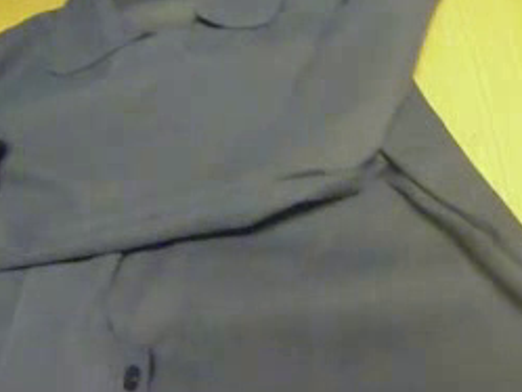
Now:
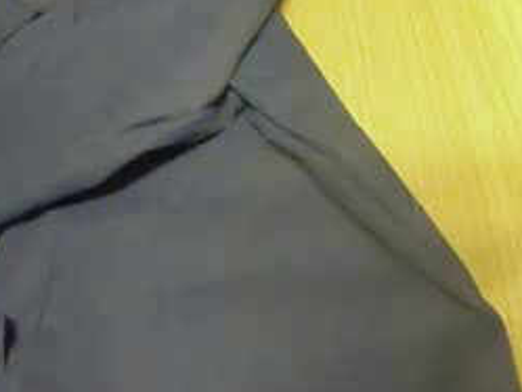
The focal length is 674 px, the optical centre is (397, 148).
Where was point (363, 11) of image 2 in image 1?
[491, 90]
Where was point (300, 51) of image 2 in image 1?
[439, 123]
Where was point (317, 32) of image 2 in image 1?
[450, 106]
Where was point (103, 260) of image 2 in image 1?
[245, 301]
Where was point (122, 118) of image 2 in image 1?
[273, 165]
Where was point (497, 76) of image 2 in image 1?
out of view
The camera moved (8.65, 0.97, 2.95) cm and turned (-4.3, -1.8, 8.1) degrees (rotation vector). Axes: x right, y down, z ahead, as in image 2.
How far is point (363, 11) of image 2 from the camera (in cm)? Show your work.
Match in image 1: (491, 90)
Lens distortion: too large to triangulate
Estimated depth ≈ 39.6 cm
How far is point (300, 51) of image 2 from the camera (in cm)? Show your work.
Match in image 1: (439, 123)
Lens distortion: too large to triangulate
Estimated depth ≈ 36.3 cm
